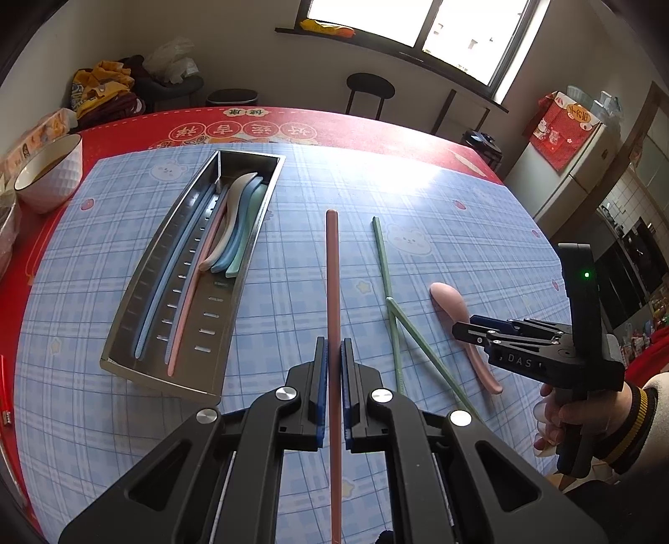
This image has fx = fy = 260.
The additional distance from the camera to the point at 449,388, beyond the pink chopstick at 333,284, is 0.07m.
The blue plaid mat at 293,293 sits 0.24m from the camera.
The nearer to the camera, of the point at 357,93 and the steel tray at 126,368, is the steel tray at 126,368.
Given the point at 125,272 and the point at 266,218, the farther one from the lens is the point at 266,218.
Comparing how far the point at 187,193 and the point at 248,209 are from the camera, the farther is the point at 248,209.
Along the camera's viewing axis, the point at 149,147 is 0.32m out.
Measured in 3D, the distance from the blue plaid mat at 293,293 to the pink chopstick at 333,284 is 0.10m.
